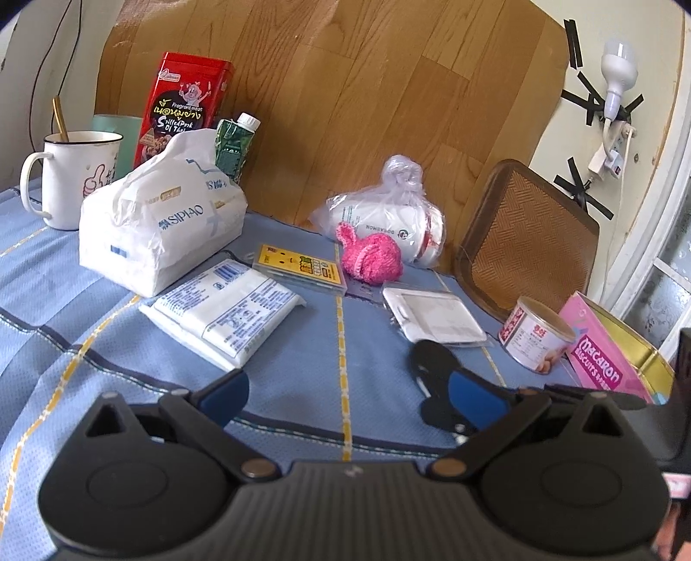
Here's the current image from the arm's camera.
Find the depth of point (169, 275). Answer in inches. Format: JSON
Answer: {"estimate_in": 7.7}
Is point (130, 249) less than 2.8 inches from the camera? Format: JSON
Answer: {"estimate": false}
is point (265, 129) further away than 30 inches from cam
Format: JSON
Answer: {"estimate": false}
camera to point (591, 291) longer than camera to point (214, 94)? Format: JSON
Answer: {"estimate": true}
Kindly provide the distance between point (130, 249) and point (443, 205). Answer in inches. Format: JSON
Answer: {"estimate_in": 18.5}
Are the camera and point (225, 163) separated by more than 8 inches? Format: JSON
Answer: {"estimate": true}
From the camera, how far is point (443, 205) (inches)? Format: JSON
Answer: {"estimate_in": 20.3}
